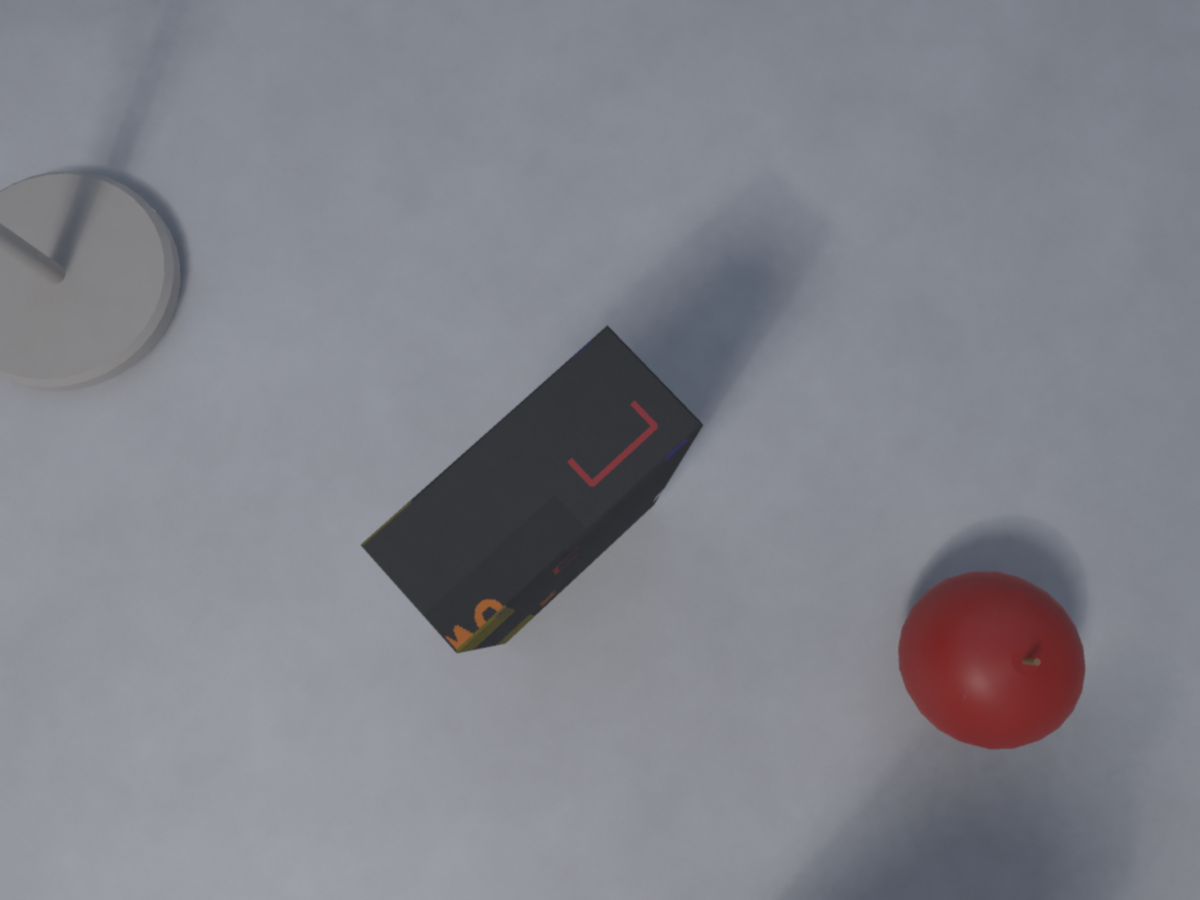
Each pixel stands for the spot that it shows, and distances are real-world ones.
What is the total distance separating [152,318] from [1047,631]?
409 mm

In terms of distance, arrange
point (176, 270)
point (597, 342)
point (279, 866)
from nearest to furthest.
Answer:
point (597, 342) → point (279, 866) → point (176, 270)

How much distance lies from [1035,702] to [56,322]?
0.451 metres

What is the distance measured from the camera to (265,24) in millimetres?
491

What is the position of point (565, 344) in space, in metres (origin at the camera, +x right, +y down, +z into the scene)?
(-0.016, -0.050, 0.464)

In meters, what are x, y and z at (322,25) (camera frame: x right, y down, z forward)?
(-0.140, -0.215, 0.492)

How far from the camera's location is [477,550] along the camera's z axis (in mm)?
265

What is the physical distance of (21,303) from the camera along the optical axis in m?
0.448

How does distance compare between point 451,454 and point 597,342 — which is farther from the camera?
point 451,454

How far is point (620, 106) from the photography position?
0.488m

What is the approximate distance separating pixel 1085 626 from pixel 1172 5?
0.326 m

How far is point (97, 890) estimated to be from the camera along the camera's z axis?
16.37 inches

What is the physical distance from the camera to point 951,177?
1.590ft

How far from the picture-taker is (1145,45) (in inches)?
19.70

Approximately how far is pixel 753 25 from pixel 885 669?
326mm

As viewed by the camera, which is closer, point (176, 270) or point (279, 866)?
point (279, 866)

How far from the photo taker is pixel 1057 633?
38.2 cm

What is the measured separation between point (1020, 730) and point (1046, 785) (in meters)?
0.074

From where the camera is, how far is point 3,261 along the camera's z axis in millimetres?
451

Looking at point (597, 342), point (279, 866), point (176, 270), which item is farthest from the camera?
point (176, 270)

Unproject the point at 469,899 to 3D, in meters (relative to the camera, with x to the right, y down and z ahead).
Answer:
(-0.056, 0.193, 0.419)

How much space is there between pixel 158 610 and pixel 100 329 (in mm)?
131
